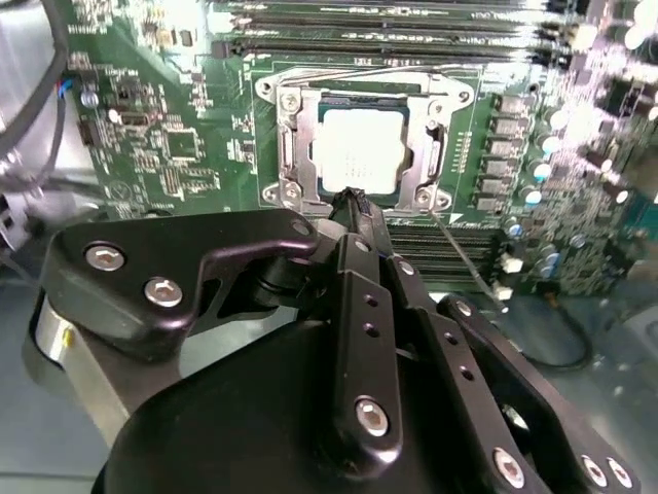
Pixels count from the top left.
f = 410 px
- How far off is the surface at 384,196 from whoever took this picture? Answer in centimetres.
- about 21.5 centimetres
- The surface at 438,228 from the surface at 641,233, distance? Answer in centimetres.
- about 11.3 centimetres
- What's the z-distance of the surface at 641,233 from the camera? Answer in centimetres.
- about 22.6 centimetres
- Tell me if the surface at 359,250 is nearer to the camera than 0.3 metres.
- yep
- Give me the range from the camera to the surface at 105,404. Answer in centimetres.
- about 6.8 centimetres
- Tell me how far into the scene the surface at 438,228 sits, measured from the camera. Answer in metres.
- about 0.234 metres
